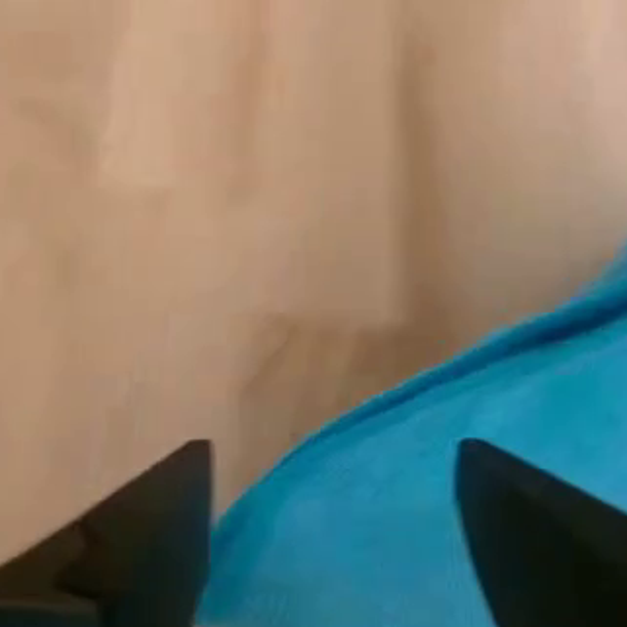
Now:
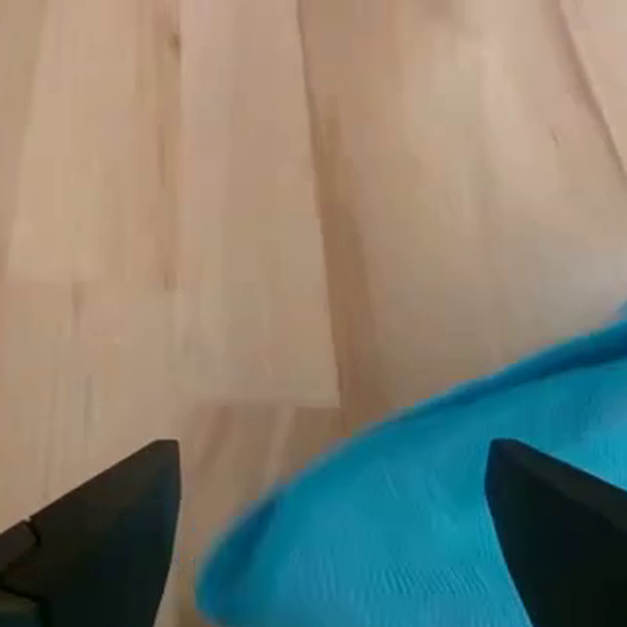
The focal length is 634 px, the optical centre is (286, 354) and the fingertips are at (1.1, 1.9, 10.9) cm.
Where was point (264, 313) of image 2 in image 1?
[336, 230]
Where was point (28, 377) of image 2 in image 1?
[110, 281]
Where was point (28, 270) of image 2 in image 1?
[113, 175]
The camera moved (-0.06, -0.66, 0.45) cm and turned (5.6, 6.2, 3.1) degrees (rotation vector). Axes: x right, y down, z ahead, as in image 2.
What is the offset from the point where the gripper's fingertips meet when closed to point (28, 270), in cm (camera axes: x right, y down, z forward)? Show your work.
In image 1: (113, 175)
Lens distortion: small
With the camera's turn undone = (113, 175) rotated by (-5.6, -6.2, -3.1) degrees = (33, 247)
Shift in y = 247 - 270 = -23 px
Pixels from centre = 247 - 354 = -107 px
Depth = (focal length * move down - pixels from centre * move ahead) / shift = (634 * (-0.66) - (-107) * 0.45) / (-23) = (-418.44 - (-48.15)) / (-23) = -370.29 / (-23) = 16.1 cm
Right of the camera = (x - centre x) * depth / focal length = (28 - 286) * 16.1 / 634 = -6.6 cm
Down from the camera = (y - centre y) * depth / focal length = (270 - 354) * 16.1 / 634 = -2.1 cm
Offset = (right, down, depth) - fingertips = (-6.6, -2.1, 16.1) - (1.1, 1.9, 10.9) = (-7.7, -4.0, 5.2) cm
If I closed now, would that point be between the fingertips? no
